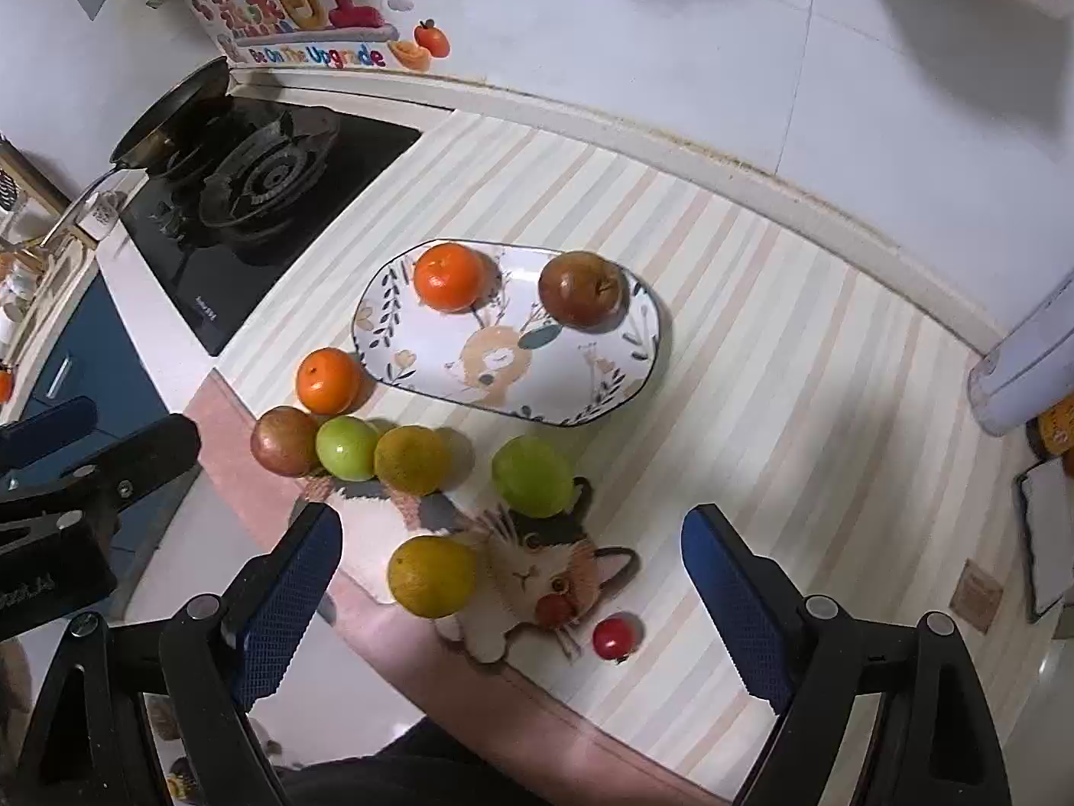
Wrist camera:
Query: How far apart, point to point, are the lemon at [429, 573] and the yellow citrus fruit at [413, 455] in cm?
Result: 8.7 cm
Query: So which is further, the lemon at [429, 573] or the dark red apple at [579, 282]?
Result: The dark red apple
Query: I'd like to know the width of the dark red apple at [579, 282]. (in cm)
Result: 6.9 cm
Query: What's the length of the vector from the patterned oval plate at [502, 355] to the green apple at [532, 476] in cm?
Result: 12.6 cm
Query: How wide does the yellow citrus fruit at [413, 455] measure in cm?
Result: 5.7 cm
